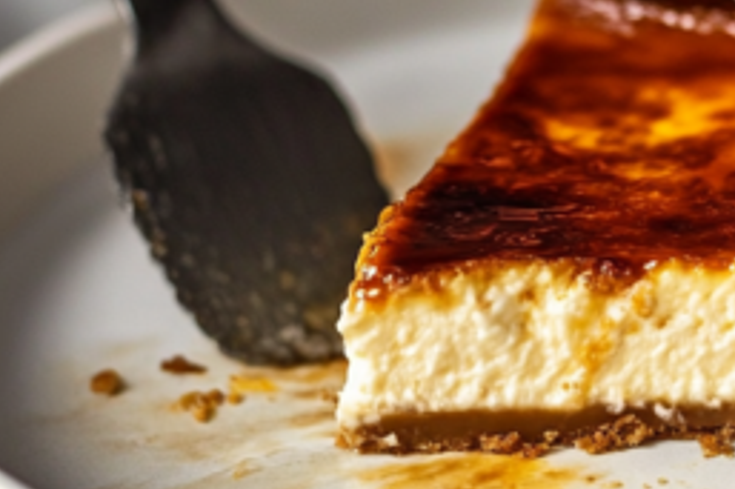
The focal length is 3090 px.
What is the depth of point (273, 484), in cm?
40.8
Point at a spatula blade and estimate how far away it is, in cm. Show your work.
Position in the image: (244, 187)
Endpoints: (175, 21), (316, 358)
Size in pixels = sqrt((316 - 175)^2 + (358 - 21)^2) = 365 px
Real size: about 5.4 cm
Depth = focal length * real size / size in pixels = 3090 * 5.4 / 365 = 45.7 cm
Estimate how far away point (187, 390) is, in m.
0.429
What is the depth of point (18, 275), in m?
0.458
